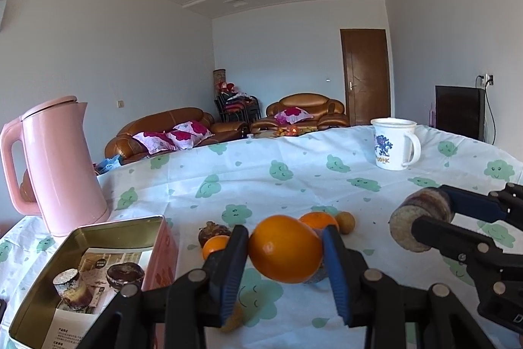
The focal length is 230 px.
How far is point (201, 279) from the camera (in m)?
0.07
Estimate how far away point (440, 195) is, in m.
0.13
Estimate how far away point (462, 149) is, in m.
0.40
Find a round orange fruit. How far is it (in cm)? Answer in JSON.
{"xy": [286, 251], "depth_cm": 10.5}
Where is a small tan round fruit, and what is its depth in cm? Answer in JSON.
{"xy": [345, 220], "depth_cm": 25.8}
